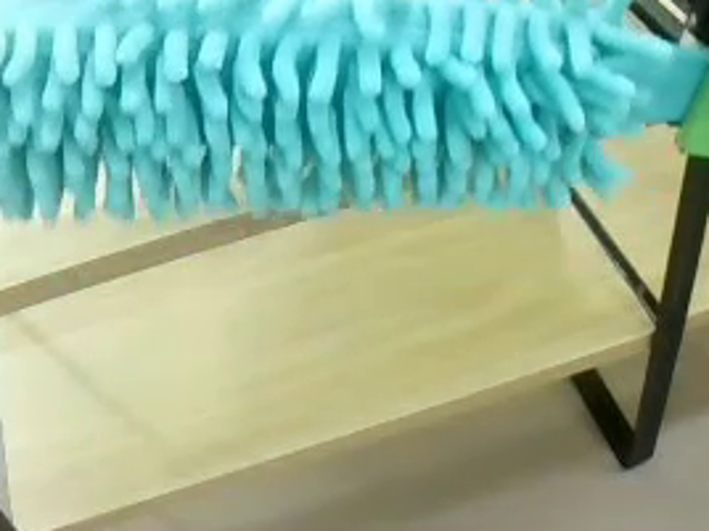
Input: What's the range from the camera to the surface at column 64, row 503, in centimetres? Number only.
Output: 52.6
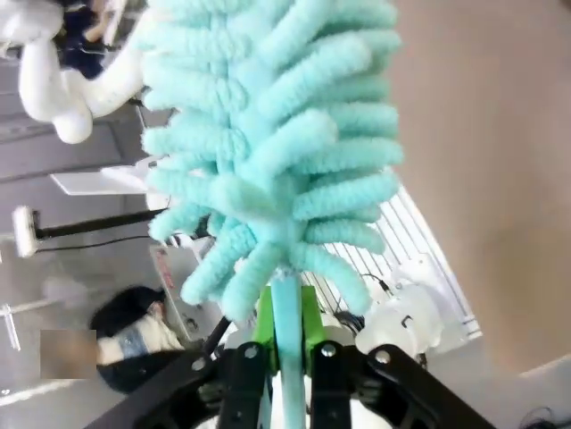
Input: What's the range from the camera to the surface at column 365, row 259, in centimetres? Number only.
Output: 80.0
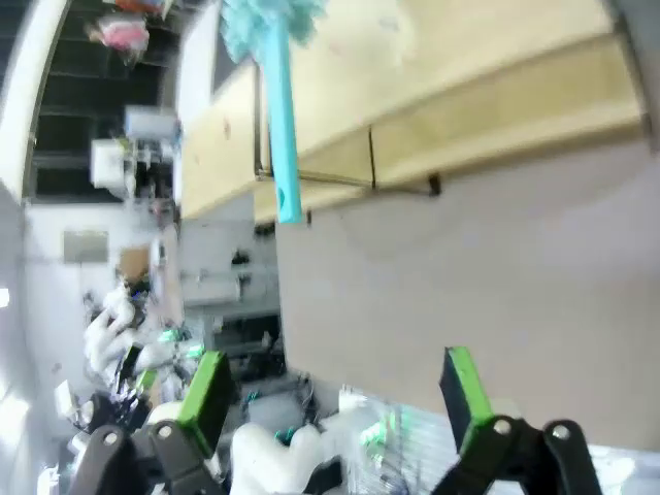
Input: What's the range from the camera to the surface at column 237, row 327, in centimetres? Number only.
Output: 264.0
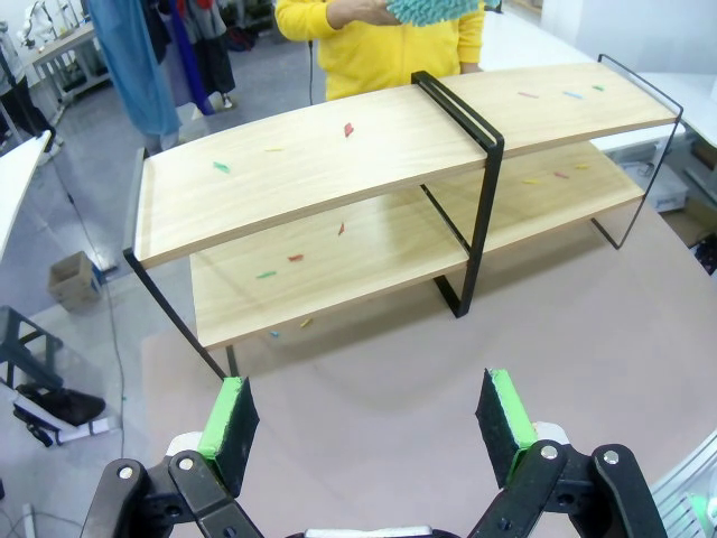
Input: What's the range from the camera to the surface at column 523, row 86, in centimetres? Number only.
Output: 52.6
